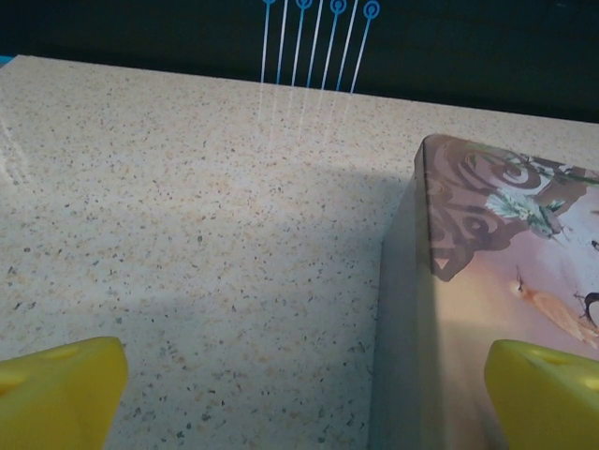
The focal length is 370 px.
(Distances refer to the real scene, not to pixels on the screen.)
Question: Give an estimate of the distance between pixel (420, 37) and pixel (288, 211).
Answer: In the real scene, pixel (420, 37) and pixel (288, 211) are separated by 293 mm, point to point.

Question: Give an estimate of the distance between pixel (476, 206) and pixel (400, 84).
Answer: In the real scene, pixel (476, 206) and pixel (400, 84) are separated by 340 mm, point to point.

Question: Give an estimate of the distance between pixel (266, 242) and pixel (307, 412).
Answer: In the real scene, pixel (266, 242) and pixel (307, 412) are separated by 110 mm, point to point.

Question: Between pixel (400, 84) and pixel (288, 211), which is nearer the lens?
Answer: Pixel (288, 211) and pixel (400, 84) differ in depth, and the closer of them is pixel (288, 211).

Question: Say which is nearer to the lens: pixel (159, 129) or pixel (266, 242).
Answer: Weighing pixel (159, 129) against pixel (266, 242) for camera distance, the nearer is pixel (266, 242).

